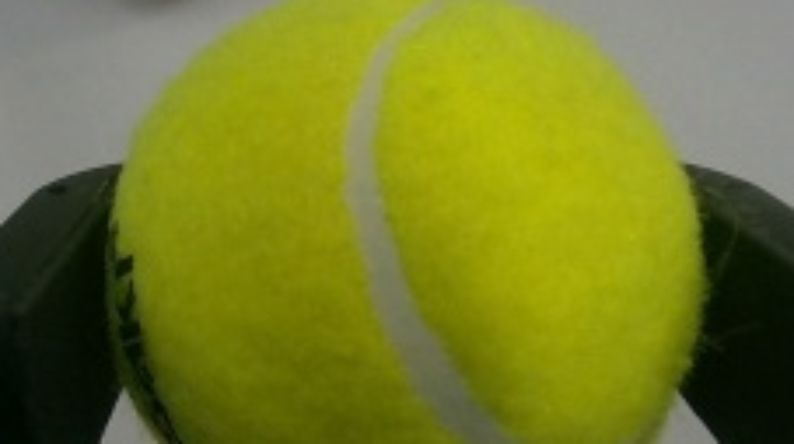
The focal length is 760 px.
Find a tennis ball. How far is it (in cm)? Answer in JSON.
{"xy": [403, 249], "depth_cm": 6.5}
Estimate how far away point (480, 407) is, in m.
0.066
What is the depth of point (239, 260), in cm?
6.8
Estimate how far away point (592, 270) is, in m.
0.069
